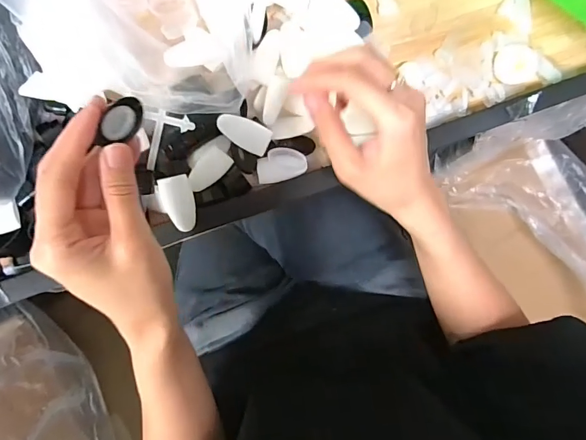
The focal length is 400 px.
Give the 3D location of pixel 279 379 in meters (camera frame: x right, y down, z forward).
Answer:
(-0.016, 0.184, 0.467)

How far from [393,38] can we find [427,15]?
0.04 metres

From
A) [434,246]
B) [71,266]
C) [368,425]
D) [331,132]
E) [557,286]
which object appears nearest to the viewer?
[71,266]

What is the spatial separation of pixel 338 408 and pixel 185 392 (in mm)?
225

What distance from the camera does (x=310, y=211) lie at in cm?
42.7

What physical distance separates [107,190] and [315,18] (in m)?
0.22

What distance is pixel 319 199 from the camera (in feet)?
1.39

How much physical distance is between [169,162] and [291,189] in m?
0.11

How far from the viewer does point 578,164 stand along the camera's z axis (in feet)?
1.78

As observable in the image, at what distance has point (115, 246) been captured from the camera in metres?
0.23

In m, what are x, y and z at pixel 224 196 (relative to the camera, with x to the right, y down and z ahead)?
(-0.061, -0.021, 0.358)

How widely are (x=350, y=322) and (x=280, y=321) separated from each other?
0.278 feet

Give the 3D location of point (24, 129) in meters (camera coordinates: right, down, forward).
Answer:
(-0.209, -0.070, 0.313)

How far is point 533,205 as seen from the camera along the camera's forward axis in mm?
574

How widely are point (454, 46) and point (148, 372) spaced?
38.5cm

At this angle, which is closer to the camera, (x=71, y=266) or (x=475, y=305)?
(x=71, y=266)

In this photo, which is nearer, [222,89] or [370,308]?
[222,89]

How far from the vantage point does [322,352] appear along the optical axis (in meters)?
0.48

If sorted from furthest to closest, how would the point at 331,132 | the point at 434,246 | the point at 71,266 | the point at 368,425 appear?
the point at 368,425 > the point at 434,246 > the point at 331,132 > the point at 71,266

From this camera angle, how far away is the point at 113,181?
0.23 meters

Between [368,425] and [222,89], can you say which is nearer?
[222,89]

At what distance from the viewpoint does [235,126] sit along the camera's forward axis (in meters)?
0.34

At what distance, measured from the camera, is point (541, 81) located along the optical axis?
39.3cm
